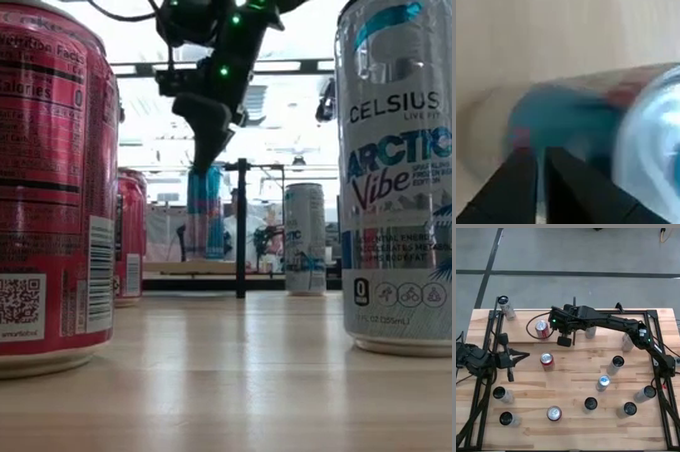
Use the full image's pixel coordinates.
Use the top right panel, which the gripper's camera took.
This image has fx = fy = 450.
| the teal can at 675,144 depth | 11.3 cm |
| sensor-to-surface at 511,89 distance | 22.6 cm |
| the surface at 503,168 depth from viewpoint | 9.1 cm |
